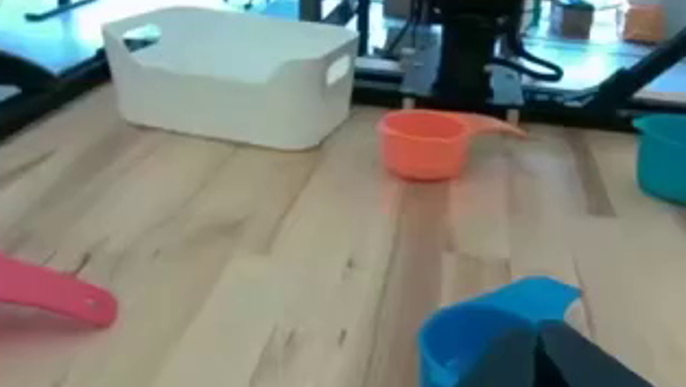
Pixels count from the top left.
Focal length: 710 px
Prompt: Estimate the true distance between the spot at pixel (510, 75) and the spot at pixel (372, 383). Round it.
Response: Best guess: 50 cm.

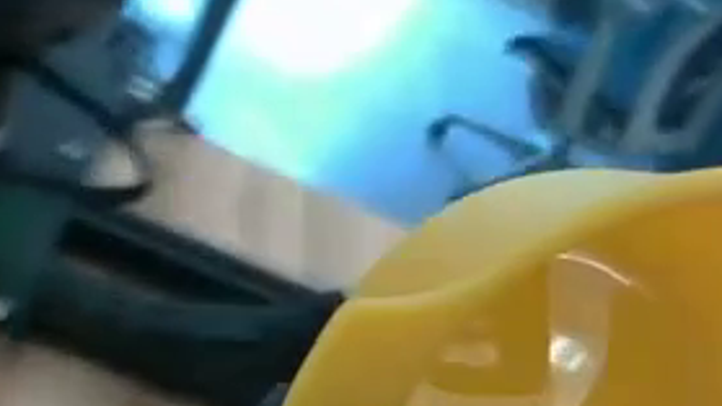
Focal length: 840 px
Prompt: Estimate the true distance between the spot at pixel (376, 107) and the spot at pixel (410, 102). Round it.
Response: Best guess: 16 cm.

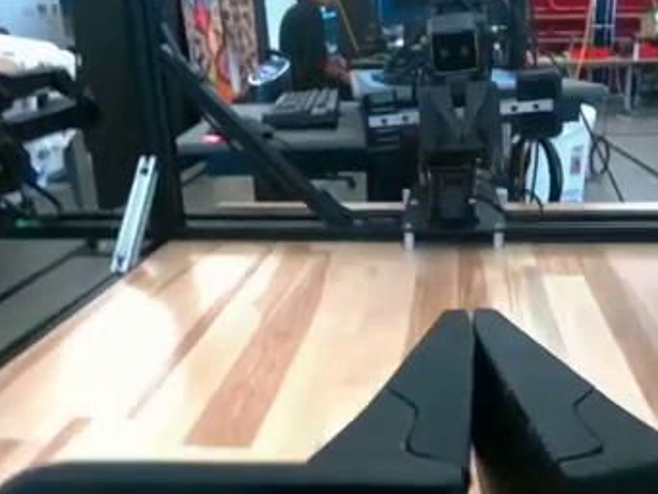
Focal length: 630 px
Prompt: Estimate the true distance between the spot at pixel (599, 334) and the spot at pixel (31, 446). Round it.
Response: Best guess: 43 cm.

